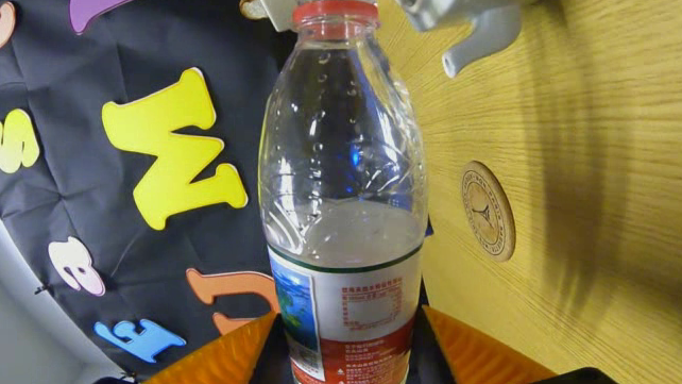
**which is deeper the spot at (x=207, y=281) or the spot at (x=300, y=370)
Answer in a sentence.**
The spot at (x=207, y=281) is the more distant one.

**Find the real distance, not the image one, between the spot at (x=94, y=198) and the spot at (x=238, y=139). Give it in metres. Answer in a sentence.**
The distance is about 0.468 m.

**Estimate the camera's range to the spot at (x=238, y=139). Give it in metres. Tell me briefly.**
0.649 m or so.

